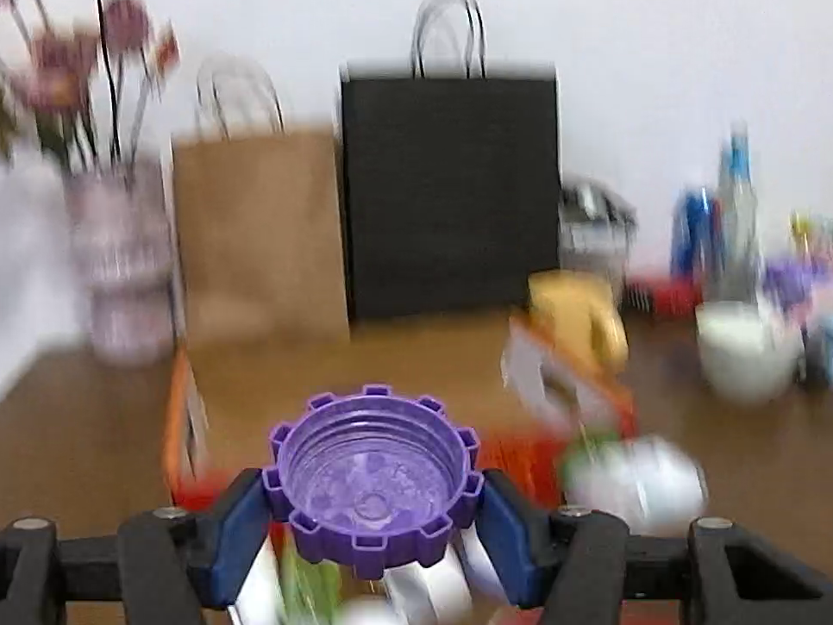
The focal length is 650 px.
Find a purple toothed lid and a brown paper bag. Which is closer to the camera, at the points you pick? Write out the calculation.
Purple toothed lid: at (371, 480), depth ~ 15.2 cm
Brown paper bag: at (256, 203), depth ~ 74.8 cm
Depths: 15.2 < 74.8
Closer to the camera: purple toothed lid
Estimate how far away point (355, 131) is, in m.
0.694
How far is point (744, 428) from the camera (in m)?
0.526
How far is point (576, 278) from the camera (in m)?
0.774
